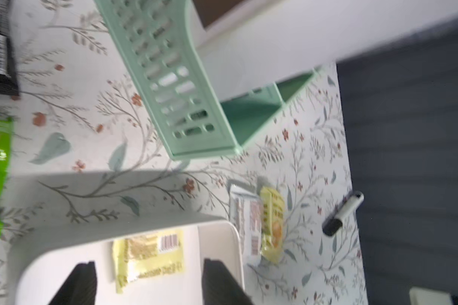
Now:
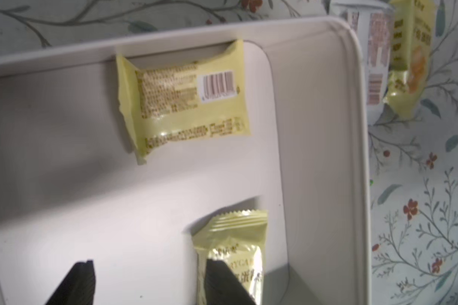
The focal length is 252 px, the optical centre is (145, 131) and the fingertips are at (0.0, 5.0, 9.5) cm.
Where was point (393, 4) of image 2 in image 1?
[262, 194]
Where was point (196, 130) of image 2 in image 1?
[154, 271]
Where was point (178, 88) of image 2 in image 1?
[147, 243]
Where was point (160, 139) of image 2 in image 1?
[133, 276]
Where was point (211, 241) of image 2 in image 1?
out of view
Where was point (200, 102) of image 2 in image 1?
[158, 253]
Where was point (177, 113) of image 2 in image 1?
[145, 259]
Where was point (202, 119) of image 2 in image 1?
[158, 263]
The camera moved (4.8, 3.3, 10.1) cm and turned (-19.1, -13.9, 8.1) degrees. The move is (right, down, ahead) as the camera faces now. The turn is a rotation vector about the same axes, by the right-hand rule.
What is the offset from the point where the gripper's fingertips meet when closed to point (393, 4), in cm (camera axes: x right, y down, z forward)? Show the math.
Match in image 1: (262, 194)
Lens distortion: small, but non-square pixels can throw off triangulation
Depth ≈ 18.5 cm
Right of the camera ≈ 18.3 cm
Down from the camera ≈ -8.8 cm
Offset = (right, down, depth) - fingertips = (18.3, -8.8, 18.5) - (0.0, 5.0, 9.5) = (18.3, -13.8, 9.0) cm
Between the fingers? no
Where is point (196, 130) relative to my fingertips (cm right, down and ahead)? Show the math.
Match in image 1: (154, 271)
Lens distortion: small, but non-square pixels can throw off triangulation
Depth ≈ 13.6 cm
Right of the camera = (x - centre x) * depth / focal length = (196 - 145) * 13.6 / 252 = 2.8 cm
Down from the camera = (y - centre y) * depth / focal length = (130 - 131) * 13.6 / 252 = -0.1 cm
Offset = (right, down, depth) - fingertips = (2.8, -0.1, 13.6) - (0.0, 5.0, 9.5) = (2.8, -5.1, 4.1) cm
Between the fingers? no
